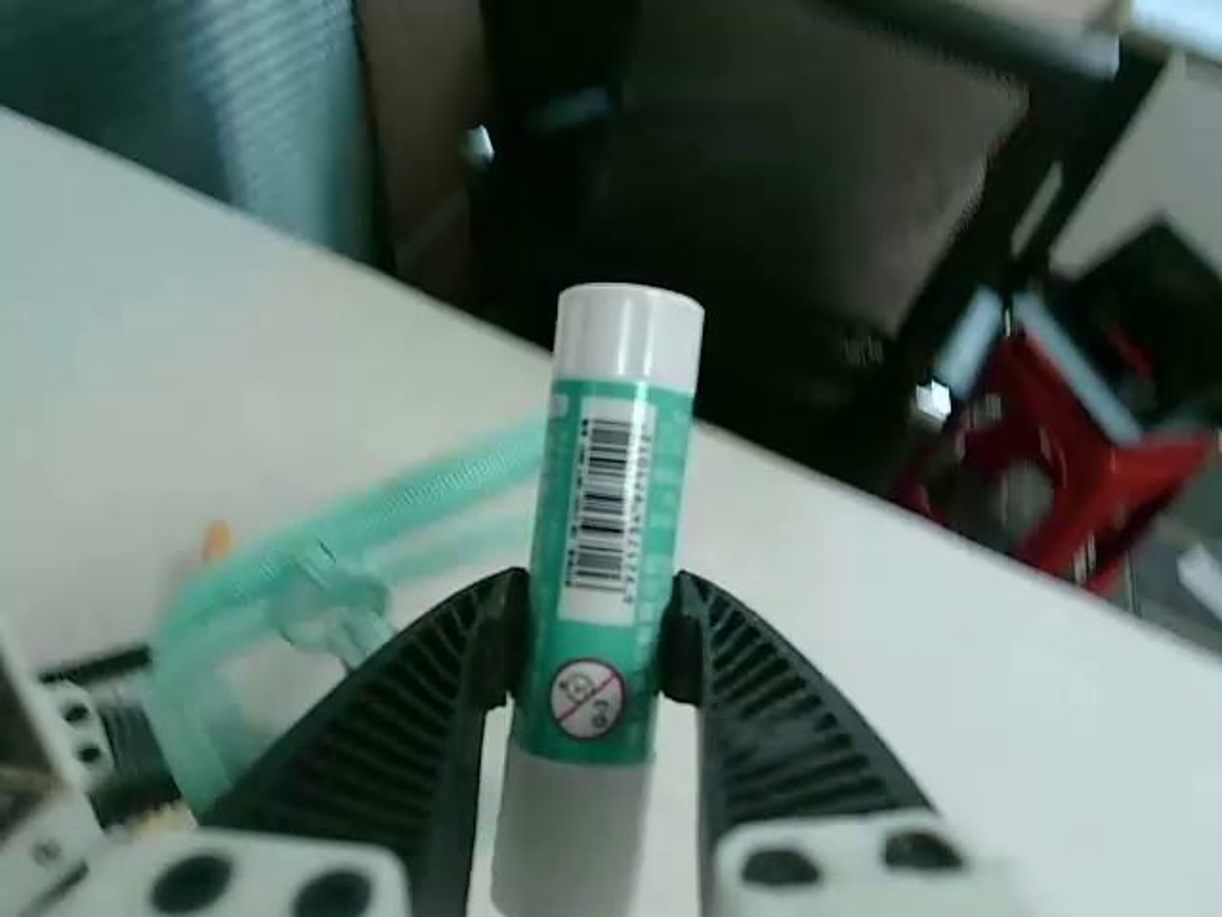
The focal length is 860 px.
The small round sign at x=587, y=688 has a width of 0.4 inches.
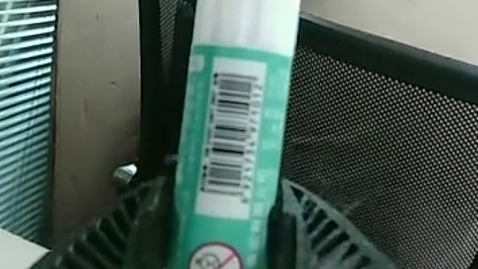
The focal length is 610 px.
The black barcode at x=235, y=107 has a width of 0.4 inches.
